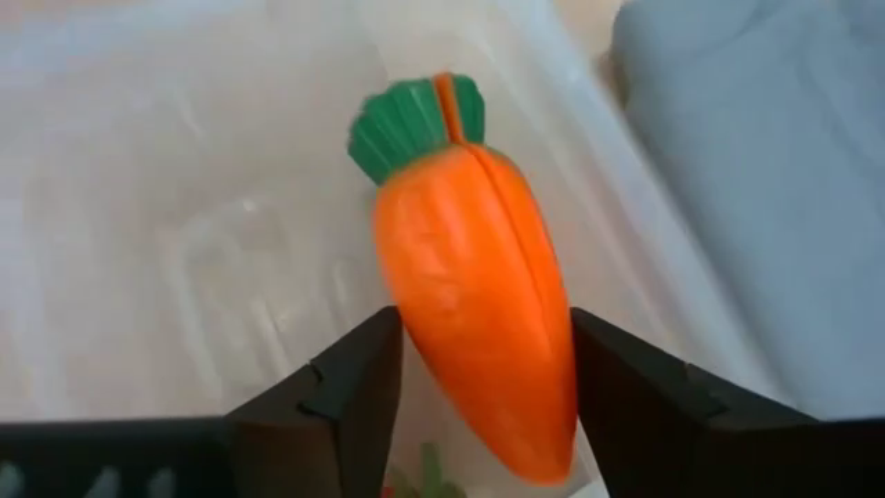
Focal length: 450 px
In my own camera frame, to point at the carrot at (470, 311) I have to go up.
